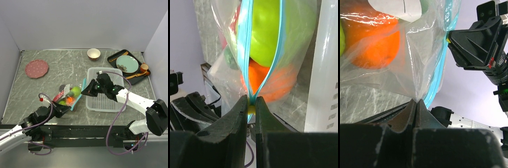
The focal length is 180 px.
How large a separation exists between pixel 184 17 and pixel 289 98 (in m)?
0.49

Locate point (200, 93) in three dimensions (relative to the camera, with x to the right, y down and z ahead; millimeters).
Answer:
(-226, 41, 774)

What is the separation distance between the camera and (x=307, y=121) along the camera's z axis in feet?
0.50

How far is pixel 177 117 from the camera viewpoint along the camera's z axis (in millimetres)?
290

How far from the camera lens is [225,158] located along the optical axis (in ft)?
0.23

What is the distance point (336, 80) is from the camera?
0.415 feet

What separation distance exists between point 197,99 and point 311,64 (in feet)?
0.64

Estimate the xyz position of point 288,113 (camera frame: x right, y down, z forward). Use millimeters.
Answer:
(68, 58, 358)

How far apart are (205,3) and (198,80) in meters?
0.33

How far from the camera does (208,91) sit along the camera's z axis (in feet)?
2.52

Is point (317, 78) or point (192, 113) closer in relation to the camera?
point (317, 78)

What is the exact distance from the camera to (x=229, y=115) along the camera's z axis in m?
0.10

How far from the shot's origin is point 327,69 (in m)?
0.12

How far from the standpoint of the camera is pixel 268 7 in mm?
172

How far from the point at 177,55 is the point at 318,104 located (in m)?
0.63

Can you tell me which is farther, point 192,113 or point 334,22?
point 192,113

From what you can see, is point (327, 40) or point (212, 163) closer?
point (212, 163)

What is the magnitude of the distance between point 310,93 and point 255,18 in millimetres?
89

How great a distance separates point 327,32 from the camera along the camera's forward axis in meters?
0.11

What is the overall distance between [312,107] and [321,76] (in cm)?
2.9

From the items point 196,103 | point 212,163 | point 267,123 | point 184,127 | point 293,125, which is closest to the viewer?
point 212,163

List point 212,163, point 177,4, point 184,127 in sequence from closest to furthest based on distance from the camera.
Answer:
point 212,163
point 184,127
point 177,4

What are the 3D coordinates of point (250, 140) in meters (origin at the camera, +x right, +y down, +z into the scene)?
(-0.011, 0.173, 0.560)
